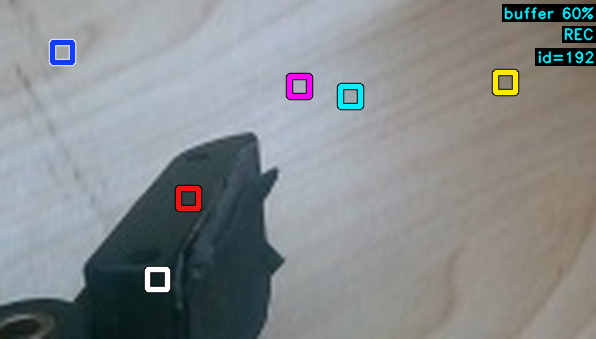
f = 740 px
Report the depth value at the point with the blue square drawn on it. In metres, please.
0.191 meters
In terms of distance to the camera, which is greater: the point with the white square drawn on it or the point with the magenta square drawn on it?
the point with the magenta square drawn on it
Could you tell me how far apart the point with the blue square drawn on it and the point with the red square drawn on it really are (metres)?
0.112 meters
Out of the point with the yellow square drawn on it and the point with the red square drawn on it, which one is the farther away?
the point with the yellow square drawn on it
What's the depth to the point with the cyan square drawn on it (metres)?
0.197 meters
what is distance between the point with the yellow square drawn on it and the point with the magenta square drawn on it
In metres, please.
0.060 meters
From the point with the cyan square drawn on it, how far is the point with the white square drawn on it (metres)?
0.128 meters
